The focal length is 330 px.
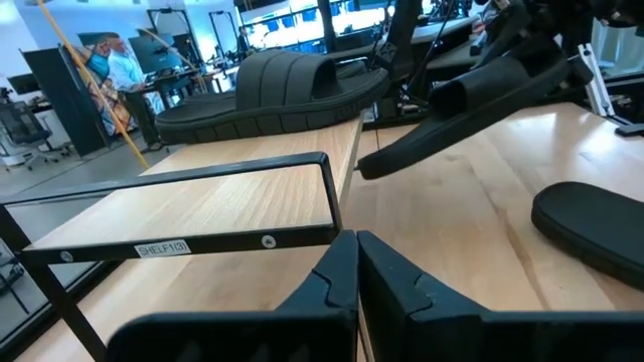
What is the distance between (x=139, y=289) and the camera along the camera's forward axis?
387mm

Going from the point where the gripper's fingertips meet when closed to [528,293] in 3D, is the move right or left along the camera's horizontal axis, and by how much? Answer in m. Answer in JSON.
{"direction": "right", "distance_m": 0.158}

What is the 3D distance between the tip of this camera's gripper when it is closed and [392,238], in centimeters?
27.4

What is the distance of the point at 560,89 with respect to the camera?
0.646 m

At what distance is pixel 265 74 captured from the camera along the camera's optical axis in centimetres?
31.0

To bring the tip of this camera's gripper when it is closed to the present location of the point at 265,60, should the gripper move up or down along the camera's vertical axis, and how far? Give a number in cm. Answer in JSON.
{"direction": "up", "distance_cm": 14.1}

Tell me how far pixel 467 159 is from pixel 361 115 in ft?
0.869

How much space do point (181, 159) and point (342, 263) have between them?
293mm

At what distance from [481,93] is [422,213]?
0.154 metres

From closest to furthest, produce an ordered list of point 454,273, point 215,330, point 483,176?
point 215,330 → point 454,273 → point 483,176

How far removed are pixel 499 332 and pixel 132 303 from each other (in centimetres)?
42.5

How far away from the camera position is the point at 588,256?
10.63 inches

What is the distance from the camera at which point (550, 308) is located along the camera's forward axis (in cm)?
24.9

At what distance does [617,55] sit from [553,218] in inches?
162.75

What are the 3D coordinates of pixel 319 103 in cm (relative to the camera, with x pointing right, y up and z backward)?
(-0.5, 7.5, -29.9)

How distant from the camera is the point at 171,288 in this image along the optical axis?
0.375 m

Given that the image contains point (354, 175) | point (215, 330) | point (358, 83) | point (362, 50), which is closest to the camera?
point (215, 330)

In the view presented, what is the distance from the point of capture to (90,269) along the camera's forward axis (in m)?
0.421

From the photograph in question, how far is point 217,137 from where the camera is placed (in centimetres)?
34.7

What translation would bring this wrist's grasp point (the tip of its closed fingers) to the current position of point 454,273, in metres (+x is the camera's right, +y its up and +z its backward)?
(0.111, -0.064, -0.195)

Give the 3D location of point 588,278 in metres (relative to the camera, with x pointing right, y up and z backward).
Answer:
(0.218, -0.077, -0.266)

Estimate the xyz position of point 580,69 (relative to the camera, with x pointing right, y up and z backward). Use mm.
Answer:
(296, 133, -374)

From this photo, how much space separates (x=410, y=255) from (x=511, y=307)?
4.09 inches

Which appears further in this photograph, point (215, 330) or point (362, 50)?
point (362, 50)

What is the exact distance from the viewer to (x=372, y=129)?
2.525ft

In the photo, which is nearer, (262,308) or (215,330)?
(215,330)
